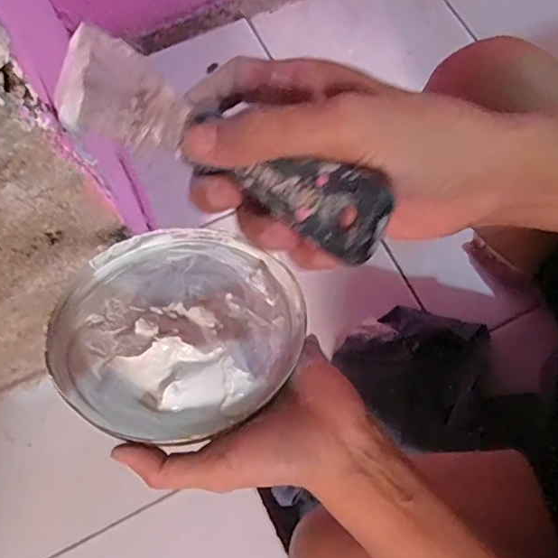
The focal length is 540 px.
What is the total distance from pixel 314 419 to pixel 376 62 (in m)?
0.710

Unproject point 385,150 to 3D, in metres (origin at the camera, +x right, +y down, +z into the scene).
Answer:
(0.036, -0.044, 0.183)

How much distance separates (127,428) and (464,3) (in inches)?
34.25

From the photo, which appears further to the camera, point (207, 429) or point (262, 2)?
point (262, 2)

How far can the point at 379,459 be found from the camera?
28.5 cm

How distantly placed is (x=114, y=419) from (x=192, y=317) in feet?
0.229

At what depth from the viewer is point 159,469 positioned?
0.894 feet

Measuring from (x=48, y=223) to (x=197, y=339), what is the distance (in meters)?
0.127

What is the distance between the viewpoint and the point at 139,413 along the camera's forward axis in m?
0.290

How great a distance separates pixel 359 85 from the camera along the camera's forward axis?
201mm

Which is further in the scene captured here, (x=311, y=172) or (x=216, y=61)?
(x=216, y=61)

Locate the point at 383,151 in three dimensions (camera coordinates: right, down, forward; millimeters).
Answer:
(36, -44, 184)

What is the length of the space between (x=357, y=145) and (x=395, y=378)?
0.490 meters

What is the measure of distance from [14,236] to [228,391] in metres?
0.171

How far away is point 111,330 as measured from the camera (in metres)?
0.323

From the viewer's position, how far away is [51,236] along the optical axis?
358 millimetres

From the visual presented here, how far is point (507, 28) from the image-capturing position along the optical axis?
0.867 meters

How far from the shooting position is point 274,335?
0.325 m

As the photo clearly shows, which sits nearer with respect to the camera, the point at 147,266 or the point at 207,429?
the point at 207,429

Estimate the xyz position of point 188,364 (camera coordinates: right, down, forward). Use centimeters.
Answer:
(-5.0, 4.7, 29.7)

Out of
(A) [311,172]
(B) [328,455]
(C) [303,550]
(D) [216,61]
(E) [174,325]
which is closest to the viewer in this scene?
(A) [311,172]

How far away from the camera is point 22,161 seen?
0.282m

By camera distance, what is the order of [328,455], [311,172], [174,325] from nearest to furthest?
[311,172] → [328,455] → [174,325]
